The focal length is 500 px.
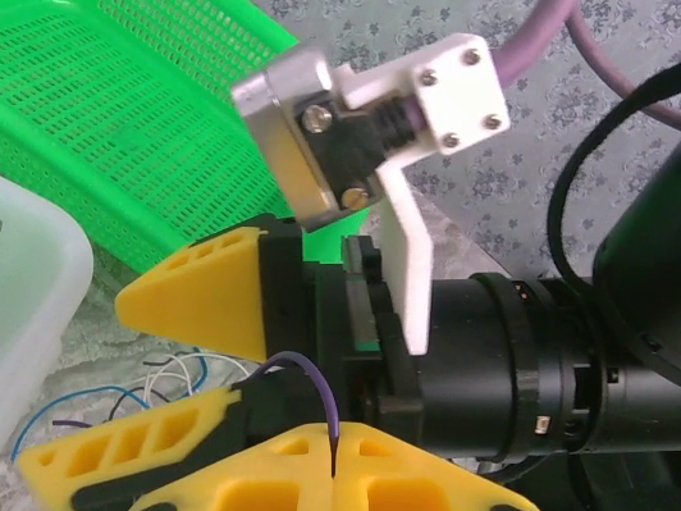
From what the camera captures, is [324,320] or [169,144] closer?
[324,320]

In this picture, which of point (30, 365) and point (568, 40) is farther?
point (568, 40)

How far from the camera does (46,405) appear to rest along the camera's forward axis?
28.0cm

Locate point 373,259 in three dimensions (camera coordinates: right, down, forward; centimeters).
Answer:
(1.1, 0.1, 16.7)

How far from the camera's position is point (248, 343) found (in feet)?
0.669

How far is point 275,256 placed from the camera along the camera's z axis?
0.615 ft

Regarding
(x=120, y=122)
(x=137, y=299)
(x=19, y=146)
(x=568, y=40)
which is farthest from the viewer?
(x=568, y=40)

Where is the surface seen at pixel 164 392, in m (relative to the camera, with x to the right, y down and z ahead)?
(-0.114, 0.089, 0.320)

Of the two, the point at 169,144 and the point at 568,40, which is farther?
the point at 568,40

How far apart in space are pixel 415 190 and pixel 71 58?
14.96 inches

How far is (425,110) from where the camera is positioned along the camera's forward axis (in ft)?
0.335

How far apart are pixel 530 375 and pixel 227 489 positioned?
0.096 meters

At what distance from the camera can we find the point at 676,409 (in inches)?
5.54

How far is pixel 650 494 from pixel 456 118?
0.323m

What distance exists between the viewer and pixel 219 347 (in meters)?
0.203

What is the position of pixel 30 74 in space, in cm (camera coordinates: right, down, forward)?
(-25.0, -14.5, 39.5)

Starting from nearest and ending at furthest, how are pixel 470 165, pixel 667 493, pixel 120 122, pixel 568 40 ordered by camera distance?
pixel 667 493 → pixel 120 122 → pixel 568 40 → pixel 470 165

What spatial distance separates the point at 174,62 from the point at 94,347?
292mm

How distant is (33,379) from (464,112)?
0.190 metres

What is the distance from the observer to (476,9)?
545mm

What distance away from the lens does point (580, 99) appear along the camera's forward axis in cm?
54.5

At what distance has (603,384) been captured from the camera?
5.42 inches

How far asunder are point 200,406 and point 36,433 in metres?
0.221
